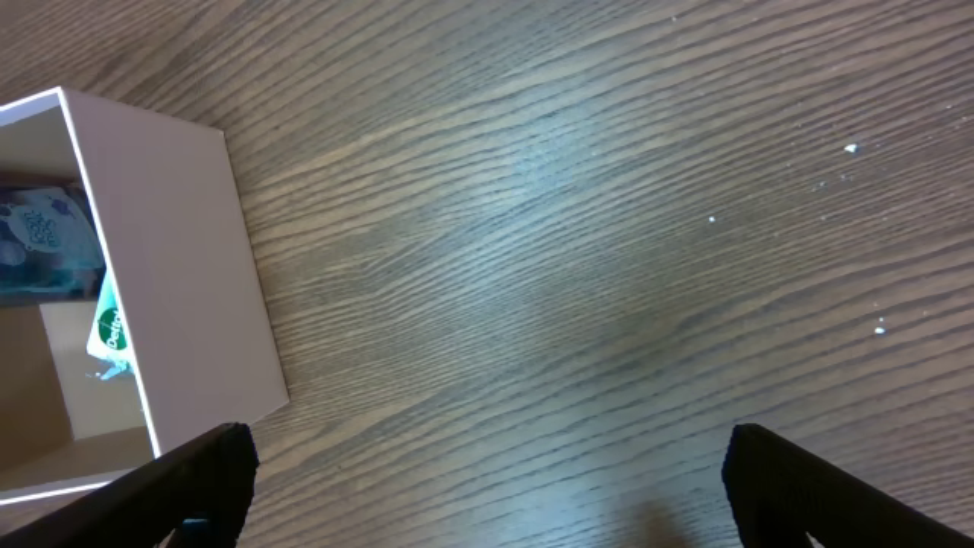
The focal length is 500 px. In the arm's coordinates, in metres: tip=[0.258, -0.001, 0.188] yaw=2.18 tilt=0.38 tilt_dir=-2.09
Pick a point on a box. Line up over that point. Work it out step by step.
Box: pixel (85, 426)
Spot straight below the gripper: (542, 302)
Gap right in the picture ≈ -0.334 m
Gap up in the picture ≈ -0.105 m
Picture right, in the arm's axes = (cos(yaw), sin(yaw)) = (cos(2.18), sin(2.18)) = (-0.572, 0.820)
Picture up, in the arm's axes = (-sin(yaw), cos(yaw)) = (-0.820, -0.572)
Move = gap right · picture right + gap up · picture up = -0.334 · (-0.572, 0.820) + (-0.105) · (-0.820, -0.572) = (0.277, -0.214) m
Goal = tip + move = (0.258, -0.001) + (0.277, -0.214) = (0.535, -0.215) m
Distance to move = √(0.277² + (-0.214)²) = 0.350 m
Lined up to begin with (within 0.02 m)? 0.350 ≥ 0.02, so no
